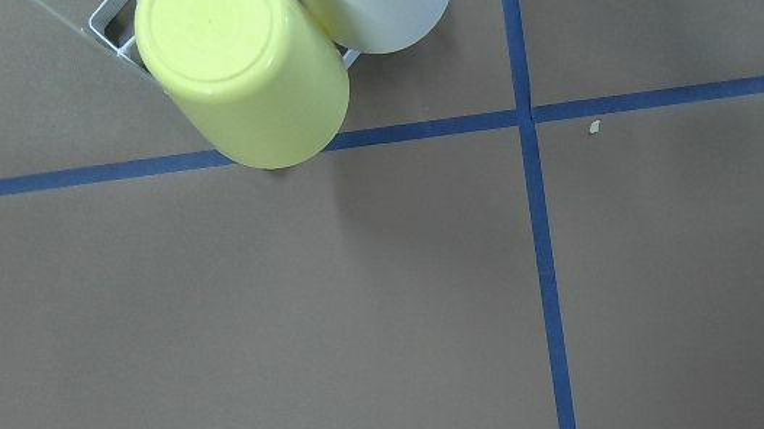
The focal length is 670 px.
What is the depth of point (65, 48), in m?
0.40
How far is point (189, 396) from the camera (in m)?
0.39
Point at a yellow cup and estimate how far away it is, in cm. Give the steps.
Location: (229, 44)
Edge pixels: (180, 109), (301, 8)
Span in pixels = √((301 − 180)² + (109 − 8)²) = 158 px
Physical span ≈ 5.9 cm
Depth = focal length × physical span ÷ span in pixels = 670 × 5.9 ÷ 158 = 25.0 cm
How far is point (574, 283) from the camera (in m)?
0.39
